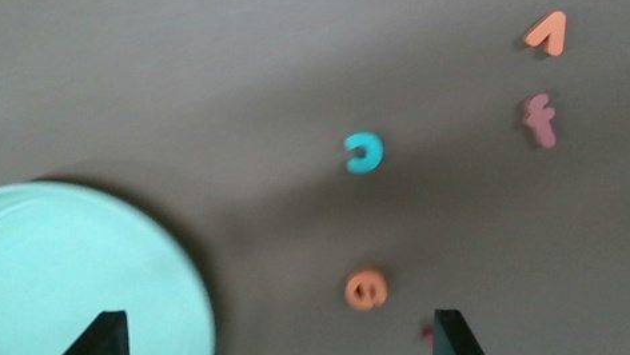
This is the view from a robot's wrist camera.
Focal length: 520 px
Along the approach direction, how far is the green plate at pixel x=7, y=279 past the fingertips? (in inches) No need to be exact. 7 inches
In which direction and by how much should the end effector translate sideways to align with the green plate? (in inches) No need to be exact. Left: 8 inches
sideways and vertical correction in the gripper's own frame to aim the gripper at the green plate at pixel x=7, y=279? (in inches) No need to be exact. Left: 8 inches / down: 2 inches
